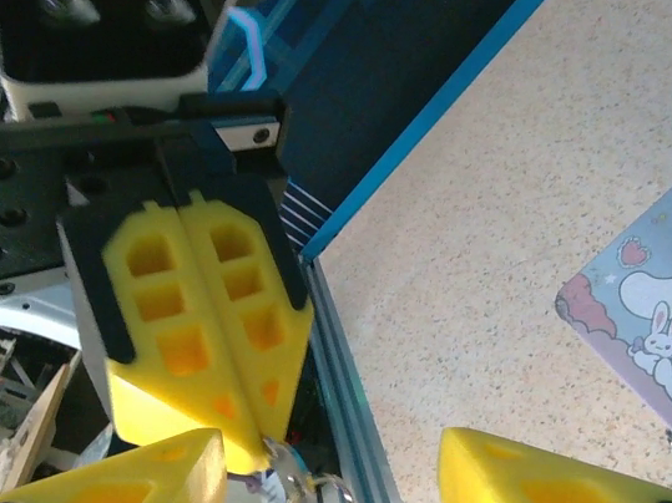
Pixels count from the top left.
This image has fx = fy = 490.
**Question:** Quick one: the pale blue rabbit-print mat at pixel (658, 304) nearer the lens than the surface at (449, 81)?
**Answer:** yes

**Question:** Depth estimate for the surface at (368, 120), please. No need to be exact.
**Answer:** 73 centimetres

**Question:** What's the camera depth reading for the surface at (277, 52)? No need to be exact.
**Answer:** 66 centimetres

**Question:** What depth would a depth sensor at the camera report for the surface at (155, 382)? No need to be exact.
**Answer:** 10 centimetres

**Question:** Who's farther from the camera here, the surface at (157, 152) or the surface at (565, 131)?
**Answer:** the surface at (565, 131)

